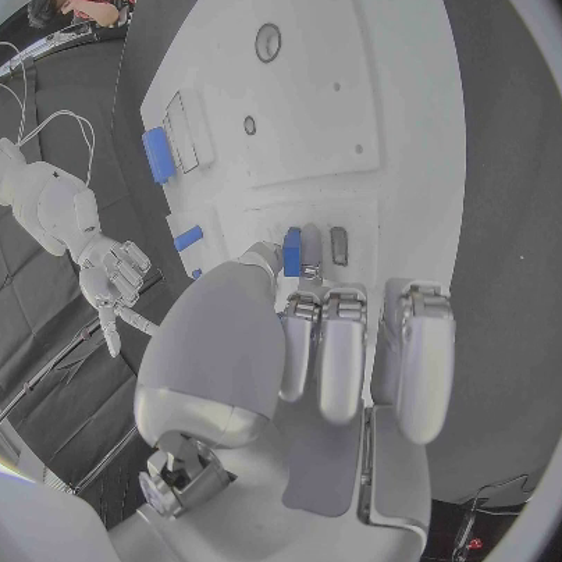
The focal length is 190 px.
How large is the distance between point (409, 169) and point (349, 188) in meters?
0.04

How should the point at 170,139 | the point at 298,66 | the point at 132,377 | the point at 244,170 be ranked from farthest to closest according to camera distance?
1. the point at 132,377
2. the point at 170,139
3. the point at 244,170
4. the point at 298,66

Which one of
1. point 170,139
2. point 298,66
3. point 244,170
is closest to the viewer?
point 298,66

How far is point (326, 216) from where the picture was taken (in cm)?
12.6

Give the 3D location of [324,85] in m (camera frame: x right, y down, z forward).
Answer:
(0.028, -0.090, 0.085)

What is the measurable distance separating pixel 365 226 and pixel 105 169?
1184mm

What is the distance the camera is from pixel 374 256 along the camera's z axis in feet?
0.39

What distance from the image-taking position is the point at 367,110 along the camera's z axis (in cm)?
8.1

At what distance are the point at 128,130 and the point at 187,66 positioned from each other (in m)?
0.33

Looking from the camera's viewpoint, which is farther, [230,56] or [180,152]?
[180,152]

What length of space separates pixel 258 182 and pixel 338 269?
0.09m

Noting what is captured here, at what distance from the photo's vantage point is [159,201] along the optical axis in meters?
0.33

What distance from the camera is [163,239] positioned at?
0.41 meters

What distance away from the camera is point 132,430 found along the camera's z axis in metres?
0.81

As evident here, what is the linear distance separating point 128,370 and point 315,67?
1.30 meters

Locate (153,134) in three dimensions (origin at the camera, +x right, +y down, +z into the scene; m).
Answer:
(-0.168, -0.157, 0.185)

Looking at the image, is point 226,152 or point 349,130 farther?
point 226,152

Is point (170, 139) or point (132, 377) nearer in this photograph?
point (170, 139)

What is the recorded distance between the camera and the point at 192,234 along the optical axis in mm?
220

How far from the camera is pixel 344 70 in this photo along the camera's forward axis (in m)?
0.08

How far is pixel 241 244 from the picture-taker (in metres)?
0.21

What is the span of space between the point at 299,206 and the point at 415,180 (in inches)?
3.13

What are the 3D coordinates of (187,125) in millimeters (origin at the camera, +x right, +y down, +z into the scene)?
(-92, -124, 148)
